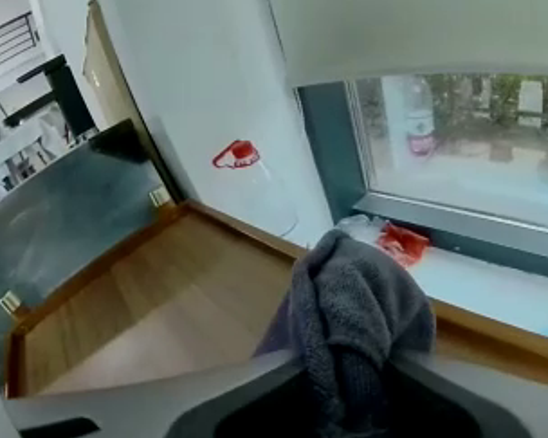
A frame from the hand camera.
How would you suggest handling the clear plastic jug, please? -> Lift gently by its top loop.
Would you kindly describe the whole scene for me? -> A gripper holds a bunched-up grey towel over a shallow wooden-framed box with metal hinges and a dark, glossy panel. Beside the box are a clear jug with a red cap and some crumpled red and clear plastic, close to a window with a partly lowered blind. Another bottle can be seen through the glass.
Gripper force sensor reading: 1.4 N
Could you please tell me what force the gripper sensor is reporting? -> The gripper force sensor is reporting 1.4 N.
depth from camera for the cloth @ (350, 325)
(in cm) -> 9.1 cm
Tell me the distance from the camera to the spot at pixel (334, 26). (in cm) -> 32.4 cm
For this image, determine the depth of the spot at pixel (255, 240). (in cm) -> 26.8 cm
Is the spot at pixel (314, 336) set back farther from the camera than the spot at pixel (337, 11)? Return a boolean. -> false
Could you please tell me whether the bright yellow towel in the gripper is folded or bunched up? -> The towel is bunched up, but it is actually dark grey rather than bright yellow.
